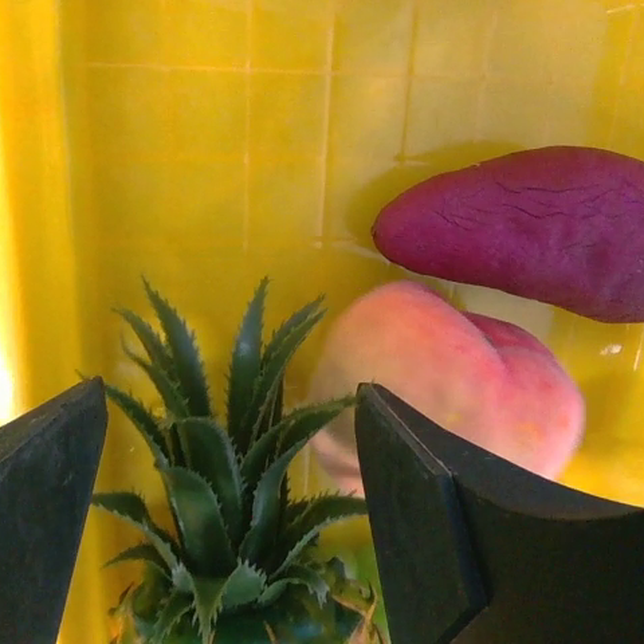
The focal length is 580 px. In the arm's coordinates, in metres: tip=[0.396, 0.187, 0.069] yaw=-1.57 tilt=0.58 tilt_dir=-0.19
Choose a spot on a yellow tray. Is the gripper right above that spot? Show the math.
Yellow tray: pixel (189, 137)
Going straight down, the gripper lands at: (225, 364)
Gap right in the image ≈ -0.008 m
Gap up in the image ≈ 0.063 m
Image right, in the arm's axes = (cos(yaw), sin(yaw)) = (cos(-1.57), sin(-1.57)) = (0.001, -1.000)
Image up, in the arm's axes = (-sin(yaw), cos(yaw)) = (1.000, 0.001)
Move = gap right * image right + gap up * image up = -0.008 * (0.001, -1.000) + 0.063 * (1.000, 0.001) = (0.063, 0.008) m
Target = tip + move = (0.396, 0.187) + (0.063, 0.008) = (0.459, 0.195) m
Length of the move = sqrt(0.063^2 + 0.008^2) = 0.064 m
Lined up (within 0.02 m)? 0.064 >= 0.02, so no
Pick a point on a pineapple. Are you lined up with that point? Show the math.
Pineapple: pixel (240, 584)
Going straight down, the gripper lands at: (225, 364)
Gap right in the image ≈ 0.001 m
Gap up in the image ≈ -0.051 m
Image right, in the arm's axes = (cos(yaw), sin(yaw)) = (cos(-1.57), sin(-1.57)) = (0.001, -1.000)
Image up, in the arm's axes = (-sin(yaw), cos(yaw)) = (1.000, 0.001)
Move = gap right * image right + gap up * image up = 0.001 * (0.001, -1.000) + (-0.051) * (1.000, 0.001) = (-0.051, -0.001) m
Target = tip + move = (0.396, 0.187) + (-0.051, -0.001) = (0.345, 0.186) m
Length of the move = sqrt((-0.051)^2 + (-0.001)^2) = 0.051 m
Lined up (within 0.02 m)? 0.051 >= 0.02, so no
